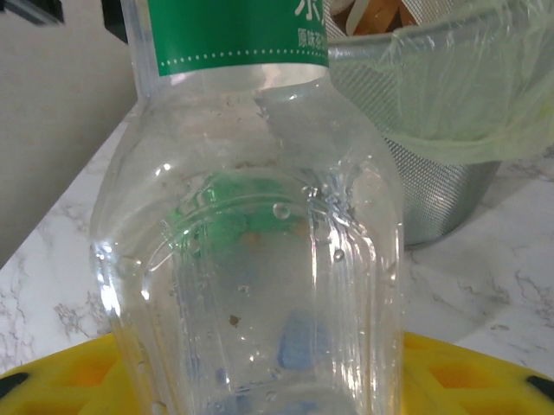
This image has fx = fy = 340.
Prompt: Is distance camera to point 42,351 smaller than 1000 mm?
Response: yes

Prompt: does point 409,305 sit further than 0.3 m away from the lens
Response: yes

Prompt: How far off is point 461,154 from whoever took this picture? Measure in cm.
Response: In camera coordinates, point 461,154 has a depth of 22.0 cm.

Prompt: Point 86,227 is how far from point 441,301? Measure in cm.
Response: Measured in 3D, the distance from point 441,301 to point 86,227 is 52.7 cm.

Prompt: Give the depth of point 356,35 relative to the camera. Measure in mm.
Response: Looking through the camera, point 356,35 is about 336 mm away.

